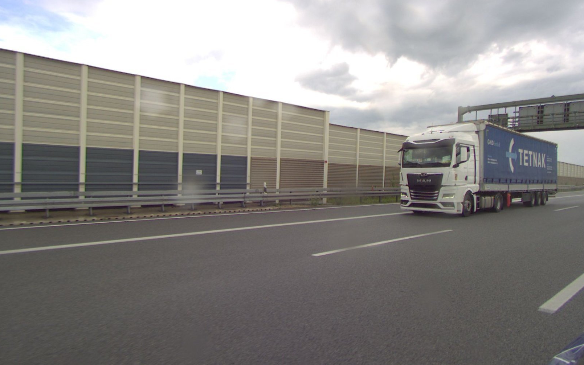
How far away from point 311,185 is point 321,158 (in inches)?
73.1

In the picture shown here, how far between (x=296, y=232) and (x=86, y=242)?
507 centimetres

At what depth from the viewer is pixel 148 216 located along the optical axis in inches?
502

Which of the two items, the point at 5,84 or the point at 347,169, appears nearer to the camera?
the point at 5,84

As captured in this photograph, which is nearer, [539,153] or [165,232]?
[165,232]

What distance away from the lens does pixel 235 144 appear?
18110 millimetres

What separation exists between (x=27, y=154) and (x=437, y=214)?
51.9ft

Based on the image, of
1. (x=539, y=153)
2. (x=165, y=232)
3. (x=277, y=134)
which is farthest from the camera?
(x=539, y=153)

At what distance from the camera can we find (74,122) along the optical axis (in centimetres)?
1323

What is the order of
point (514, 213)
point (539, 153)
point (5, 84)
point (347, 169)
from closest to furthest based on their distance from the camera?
point (5, 84)
point (514, 213)
point (539, 153)
point (347, 169)

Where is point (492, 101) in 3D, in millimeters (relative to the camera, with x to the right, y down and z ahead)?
(19885, -7809, 36749)

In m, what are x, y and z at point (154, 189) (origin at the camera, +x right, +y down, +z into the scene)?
(-5.51, 0.29, 14.17)

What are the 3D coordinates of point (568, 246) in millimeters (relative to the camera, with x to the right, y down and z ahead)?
(6040, 1347, 8186)

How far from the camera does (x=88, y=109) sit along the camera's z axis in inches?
532

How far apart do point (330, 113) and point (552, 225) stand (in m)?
13.3

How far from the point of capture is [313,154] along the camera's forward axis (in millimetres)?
22024

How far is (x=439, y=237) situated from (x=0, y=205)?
12758 millimetres

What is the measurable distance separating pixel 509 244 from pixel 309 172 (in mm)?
13969

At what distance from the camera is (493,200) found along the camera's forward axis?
17.1 m

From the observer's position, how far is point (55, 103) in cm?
1278

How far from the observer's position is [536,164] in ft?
70.4

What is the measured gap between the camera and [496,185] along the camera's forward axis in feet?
56.5

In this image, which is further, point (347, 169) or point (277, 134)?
point (347, 169)
